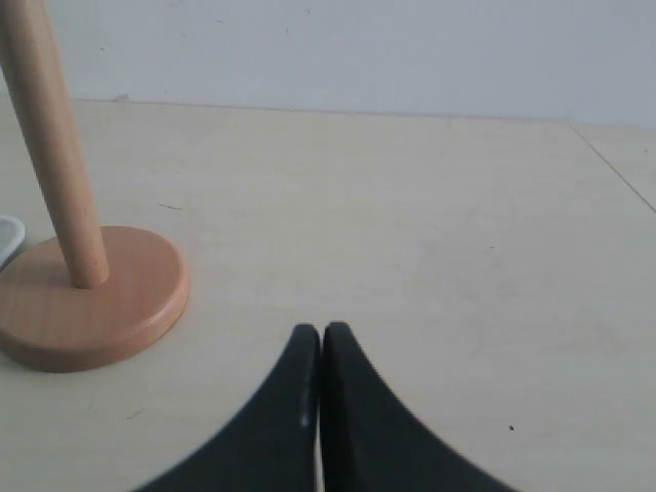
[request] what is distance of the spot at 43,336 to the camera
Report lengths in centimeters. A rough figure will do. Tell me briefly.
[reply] Approximately 31 cm.
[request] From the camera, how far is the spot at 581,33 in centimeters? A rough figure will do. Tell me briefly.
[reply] The spot at 581,33 sits about 61 cm away.
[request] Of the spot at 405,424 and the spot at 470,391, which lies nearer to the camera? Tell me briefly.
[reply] Should be the spot at 405,424.
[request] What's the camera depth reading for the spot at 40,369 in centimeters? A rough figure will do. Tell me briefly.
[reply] The camera is 31 cm from the spot at 40,369.
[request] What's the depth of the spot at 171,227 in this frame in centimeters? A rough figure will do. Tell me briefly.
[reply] Maybe 44 cm.
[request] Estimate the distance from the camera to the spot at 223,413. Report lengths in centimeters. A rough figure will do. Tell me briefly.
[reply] 29 cm from the camera.
